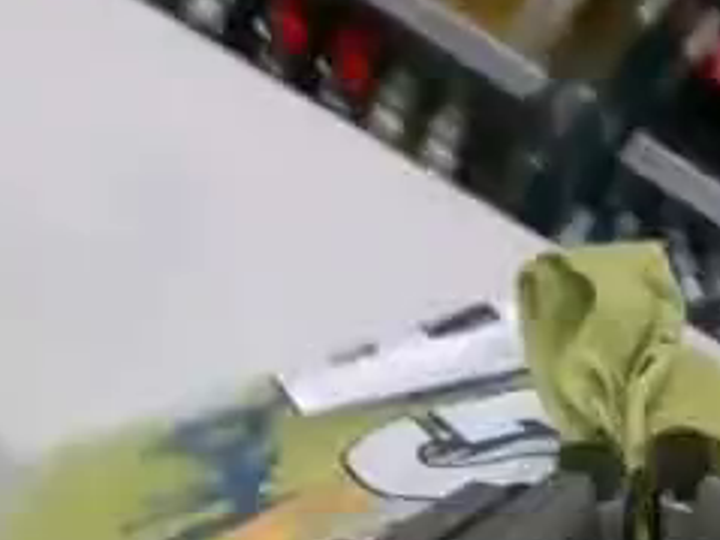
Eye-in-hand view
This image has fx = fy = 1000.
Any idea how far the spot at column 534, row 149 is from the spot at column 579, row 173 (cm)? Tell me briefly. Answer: Around 5.5 cm.
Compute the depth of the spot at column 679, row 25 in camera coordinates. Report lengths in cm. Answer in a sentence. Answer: The spot at column 679, row 25 sits about 91.2 cm away.
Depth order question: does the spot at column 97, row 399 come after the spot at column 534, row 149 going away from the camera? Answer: no
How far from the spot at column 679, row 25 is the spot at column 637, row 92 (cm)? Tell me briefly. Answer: Approximately 7.9 cm.
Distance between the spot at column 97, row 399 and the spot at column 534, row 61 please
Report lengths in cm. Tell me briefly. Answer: Around 81.0 cm, point to point.
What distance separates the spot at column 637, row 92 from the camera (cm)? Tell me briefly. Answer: Estimated at 95.6 cm.
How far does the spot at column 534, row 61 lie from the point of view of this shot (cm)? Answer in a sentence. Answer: The spot at column 534, row 61 sits about 105.4 cm away.
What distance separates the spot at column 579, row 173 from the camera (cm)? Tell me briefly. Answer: Looks like 99.7 cm.
